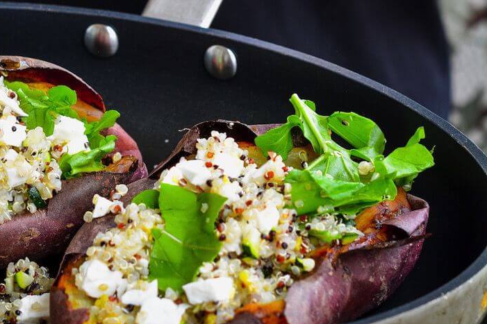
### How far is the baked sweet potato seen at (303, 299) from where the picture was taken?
About 0.579m.

